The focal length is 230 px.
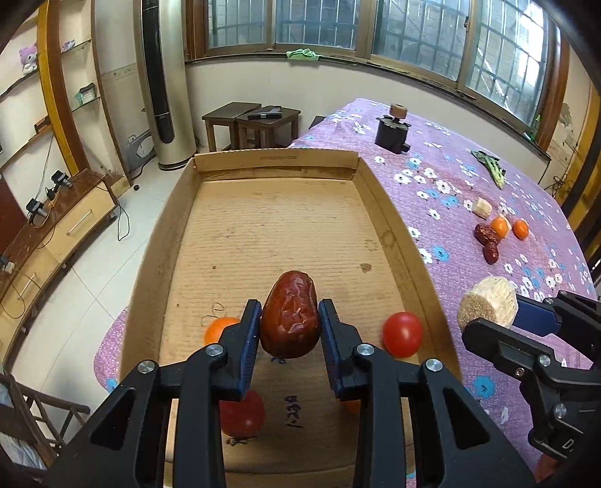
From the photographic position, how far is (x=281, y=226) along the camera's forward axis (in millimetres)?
221

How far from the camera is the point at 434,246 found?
0.759 ft

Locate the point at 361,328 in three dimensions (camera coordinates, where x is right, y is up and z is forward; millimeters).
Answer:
(53, -61, 158)

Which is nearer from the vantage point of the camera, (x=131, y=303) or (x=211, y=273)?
(x=131, y=303)

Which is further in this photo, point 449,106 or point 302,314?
point 449,106

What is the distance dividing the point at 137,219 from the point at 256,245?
4.912ft

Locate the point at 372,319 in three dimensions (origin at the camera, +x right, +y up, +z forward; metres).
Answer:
(0.064, -0.056, 0.163)

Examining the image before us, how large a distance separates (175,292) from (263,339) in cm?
10.4

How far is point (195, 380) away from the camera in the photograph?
61 mm

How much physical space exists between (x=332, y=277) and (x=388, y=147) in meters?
0.318

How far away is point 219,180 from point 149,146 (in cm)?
202.0

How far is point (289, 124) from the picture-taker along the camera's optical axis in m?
1.430

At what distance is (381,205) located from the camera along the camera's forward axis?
21.9cm

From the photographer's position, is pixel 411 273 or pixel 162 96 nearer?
pixel 411 273

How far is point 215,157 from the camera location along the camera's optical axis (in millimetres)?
247

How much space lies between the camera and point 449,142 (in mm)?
485

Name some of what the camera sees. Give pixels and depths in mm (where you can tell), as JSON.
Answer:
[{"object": "dark red date", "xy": [289, 315], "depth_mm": 102}, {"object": "tower air conditioner", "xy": [160, 82], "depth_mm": 1127}, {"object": "cardboard tray", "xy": [278, 225], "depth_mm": 222}, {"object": "orange", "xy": [218, 327]}, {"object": "TV cabinet", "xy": [56, 233]}]

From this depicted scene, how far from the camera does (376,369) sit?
6.7 centimetres
